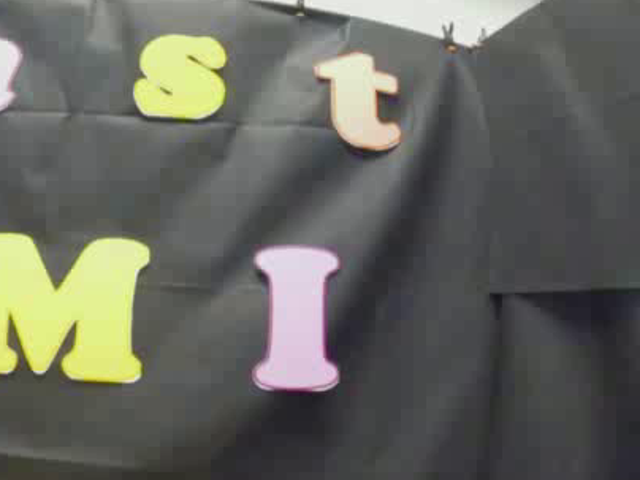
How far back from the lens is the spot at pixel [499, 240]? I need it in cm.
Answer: That's 109.4cm.
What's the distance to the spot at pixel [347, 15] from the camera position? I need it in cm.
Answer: 128.8cm.
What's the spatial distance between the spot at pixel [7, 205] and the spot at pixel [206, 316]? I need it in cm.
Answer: approx 49.0cm
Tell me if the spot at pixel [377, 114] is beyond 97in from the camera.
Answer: no
